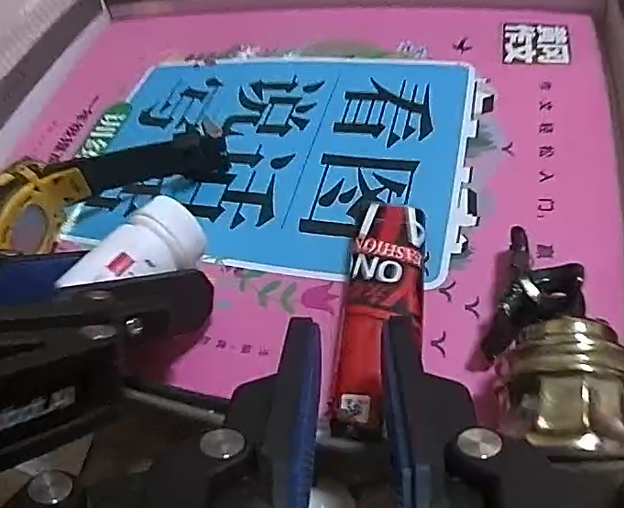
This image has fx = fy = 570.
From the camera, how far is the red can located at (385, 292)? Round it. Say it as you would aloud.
sixteen centimetres
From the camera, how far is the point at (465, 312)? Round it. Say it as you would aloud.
sixteen centimetres
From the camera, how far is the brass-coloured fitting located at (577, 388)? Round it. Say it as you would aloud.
eleven centimetres
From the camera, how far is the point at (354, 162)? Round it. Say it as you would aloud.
twenty-one centimetres
